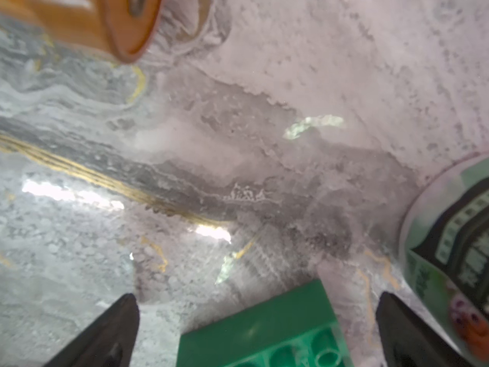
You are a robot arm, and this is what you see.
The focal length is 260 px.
To land the fingertips on the green brick near (266, 343), translate the gripper 0.1 in right, 0.4 in down and 0.2 in back.
